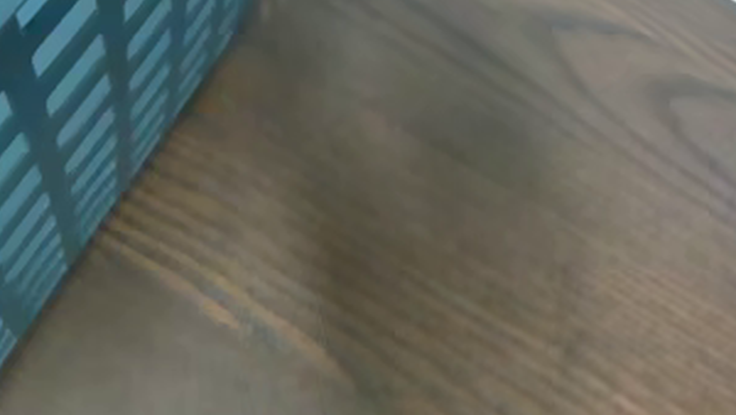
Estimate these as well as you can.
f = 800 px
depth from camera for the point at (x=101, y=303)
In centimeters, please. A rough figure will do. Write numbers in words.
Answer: Thirty-nine centimetres.
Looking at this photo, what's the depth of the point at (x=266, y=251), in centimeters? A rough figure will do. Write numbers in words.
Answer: Forty-one centimetres.
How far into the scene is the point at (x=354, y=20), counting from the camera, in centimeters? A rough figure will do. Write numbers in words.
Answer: Forty-seven centimetres.
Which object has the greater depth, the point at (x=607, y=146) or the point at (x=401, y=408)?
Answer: The point at (x=607, y=146).
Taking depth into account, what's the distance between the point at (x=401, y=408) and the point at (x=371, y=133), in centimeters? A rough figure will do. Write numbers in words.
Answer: Fifteen centimetres.
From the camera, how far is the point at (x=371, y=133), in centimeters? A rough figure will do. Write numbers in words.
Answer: Forty-five centimetres.
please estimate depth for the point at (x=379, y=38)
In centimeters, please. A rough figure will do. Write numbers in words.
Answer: Forty-seven centimetres.
